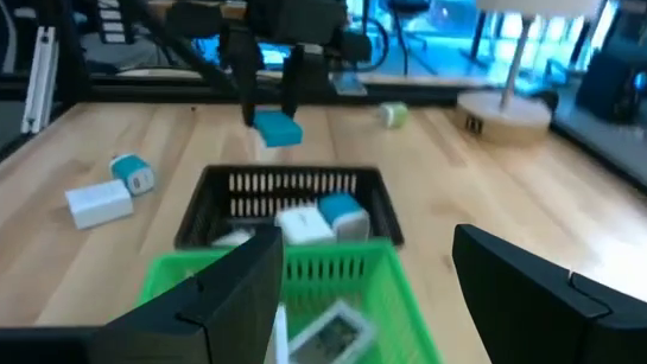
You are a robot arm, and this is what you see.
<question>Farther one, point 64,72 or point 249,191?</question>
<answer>Point 64,72.</answer>
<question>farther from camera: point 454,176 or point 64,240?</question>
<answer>Point 454,176.</answer>
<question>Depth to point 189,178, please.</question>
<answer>0.426 m.</answer>
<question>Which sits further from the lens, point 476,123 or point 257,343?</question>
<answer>Point 476,123.</answer>
